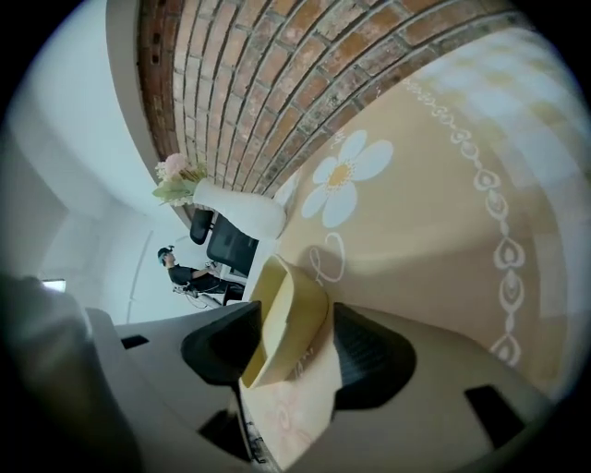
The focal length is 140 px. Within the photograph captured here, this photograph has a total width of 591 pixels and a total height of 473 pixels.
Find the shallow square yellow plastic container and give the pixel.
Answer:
[286, 314]

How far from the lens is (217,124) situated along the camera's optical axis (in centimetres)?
39.7

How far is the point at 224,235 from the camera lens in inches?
43.33

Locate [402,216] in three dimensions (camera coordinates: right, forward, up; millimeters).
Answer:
(87, 99, 16)

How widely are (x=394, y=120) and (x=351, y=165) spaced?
0.290 feet

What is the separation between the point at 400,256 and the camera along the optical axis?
0.091 metres

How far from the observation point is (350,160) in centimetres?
19.0

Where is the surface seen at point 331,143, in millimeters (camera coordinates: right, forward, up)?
(75, 267, 201)

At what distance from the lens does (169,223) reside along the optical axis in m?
1.730

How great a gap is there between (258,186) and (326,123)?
49.2cm

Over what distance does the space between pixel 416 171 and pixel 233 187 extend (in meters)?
0.889

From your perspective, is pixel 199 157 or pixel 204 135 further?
pixel 199 157

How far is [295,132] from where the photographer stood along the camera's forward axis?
1.306ft

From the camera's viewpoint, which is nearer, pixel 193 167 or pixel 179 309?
pixel 193 167

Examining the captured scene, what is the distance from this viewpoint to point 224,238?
1108 mm

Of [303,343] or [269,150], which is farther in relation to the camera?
[269,150]

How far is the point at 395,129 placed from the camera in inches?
4.95

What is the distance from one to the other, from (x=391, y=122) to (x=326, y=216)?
162 millimetres
